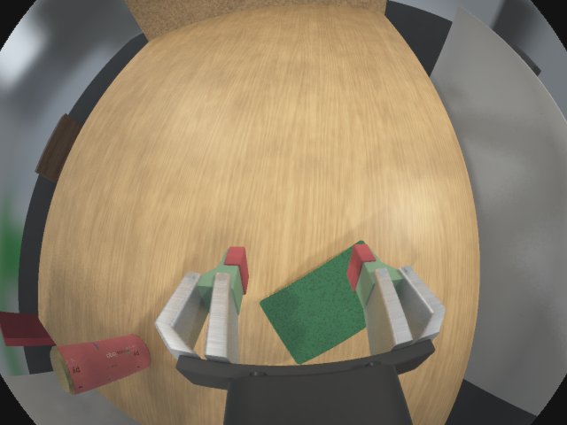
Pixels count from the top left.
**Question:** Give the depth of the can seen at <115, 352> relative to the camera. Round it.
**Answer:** 13 centimetres.

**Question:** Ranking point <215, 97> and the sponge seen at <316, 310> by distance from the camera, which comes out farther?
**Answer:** Point <215, 97>.

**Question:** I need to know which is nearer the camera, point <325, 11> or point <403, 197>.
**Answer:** Point <403, 197>.

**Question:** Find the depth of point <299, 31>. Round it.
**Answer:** 35 centimetres.

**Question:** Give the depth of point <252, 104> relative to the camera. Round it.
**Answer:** 28 centimetres.

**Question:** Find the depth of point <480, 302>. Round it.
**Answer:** 35 centimetres.

